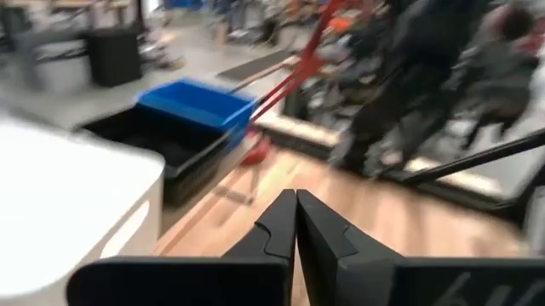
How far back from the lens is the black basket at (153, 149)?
393 mm
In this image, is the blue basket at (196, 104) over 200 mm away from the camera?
yes
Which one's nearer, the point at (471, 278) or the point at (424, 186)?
the point at (471, 278)
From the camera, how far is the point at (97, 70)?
2924 mm
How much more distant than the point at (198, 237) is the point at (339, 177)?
206 mm
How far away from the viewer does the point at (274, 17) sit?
5241 mm
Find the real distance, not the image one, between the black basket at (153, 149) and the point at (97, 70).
3192 mm
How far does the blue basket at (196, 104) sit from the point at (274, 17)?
5402 mm
